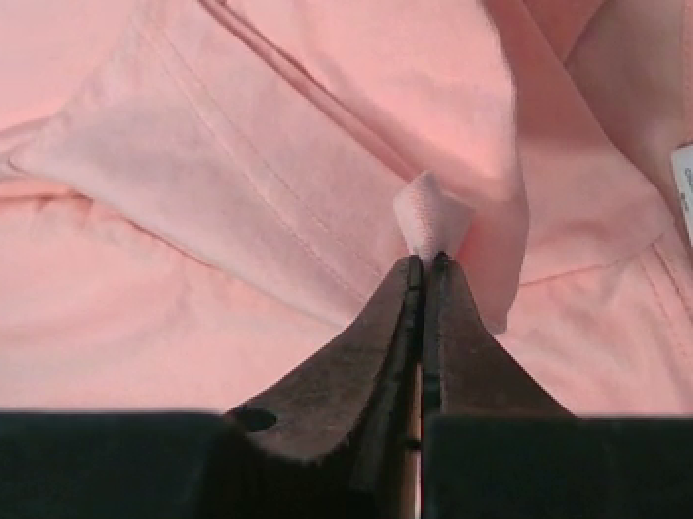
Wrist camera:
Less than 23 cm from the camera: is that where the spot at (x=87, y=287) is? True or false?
false
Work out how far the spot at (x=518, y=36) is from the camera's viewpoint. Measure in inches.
7.6 in
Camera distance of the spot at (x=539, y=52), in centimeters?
19.5 cm
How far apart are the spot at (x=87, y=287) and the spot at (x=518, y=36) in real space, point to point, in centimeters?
23.8 cm
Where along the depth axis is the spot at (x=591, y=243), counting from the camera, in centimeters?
20.9 cm
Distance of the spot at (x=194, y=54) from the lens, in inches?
10.0 in
